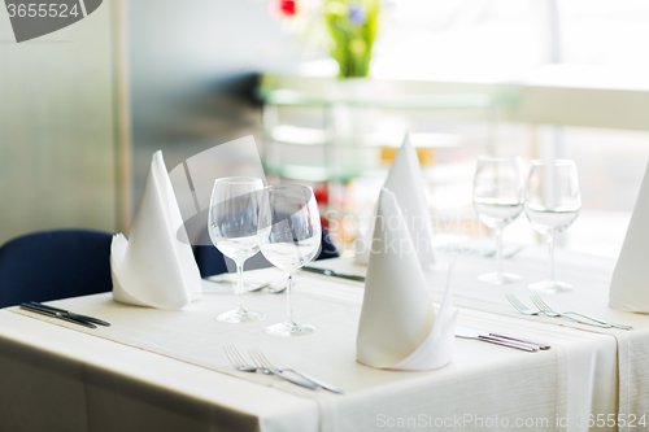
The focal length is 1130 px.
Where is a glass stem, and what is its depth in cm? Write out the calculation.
Location: (239, 287)
Opposite edges: (239, 262), (240, 312)
Span in pixels = √((240 − 239)² + (312 − 262)²) = 50 px
Actual span ≈ 7.1 cm
Distance from the camera = focal length × actual span / span in pixels = 1130 × 7.1 / 50 = 160.5 cm
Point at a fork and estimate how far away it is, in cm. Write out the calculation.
Location: (574, 313)
Opposite edges: (530, 297), (631, 328)
Span in pixels = √((631 − 530)² + (328 − 297)²) = 106 px
Actual span ≈ 16.1 cm
Distance from the camera = focal length × actual span / span in pixels = 1130 × 16.1 / 106 = 171.6 cm
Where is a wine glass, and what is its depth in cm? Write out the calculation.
Location: (290, 240)
Opposite edges: (287, 184), (290, 335)
Span in pixels = √((290 − 287)² + (335 − 184)²) = 151 px
Actual span ≈ 19.9 cm
Distance from the camera = focal length × actual span / span in pixels = 1130 × 19.9 / 151 = 148.9 cm
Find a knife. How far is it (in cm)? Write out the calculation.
Location: (493, 339)
Opposite edges: (456, 330), (538, 349)
Span in pixels = √((538 − 456)² + (349 − 330)²) = 84 px
Actual span ≈ 11.4 cm
Distance from the camera = focal length × actual span / span in pixels = 1130 × 11.4 / 84 = 153.4 cm
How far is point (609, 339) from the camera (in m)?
1.514
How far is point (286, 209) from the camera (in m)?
1.487
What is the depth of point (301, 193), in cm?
149.4
